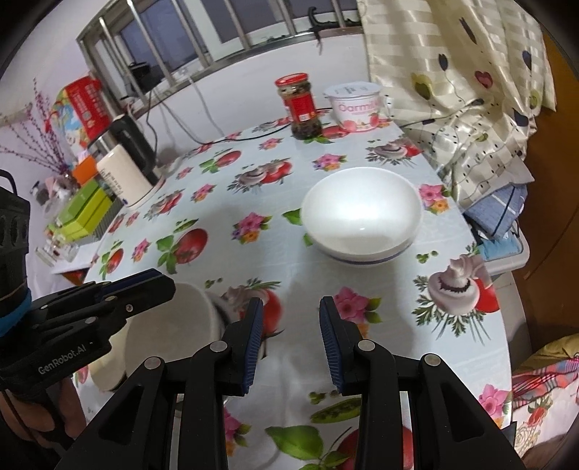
1. What's the camera depth reading for point (448, 188) (mm)?
417
2. So how far away from us is point (409, 297) in this picture (mm)?
182
3. What is the distance between the camera and point (349, 158) (mm)?
336
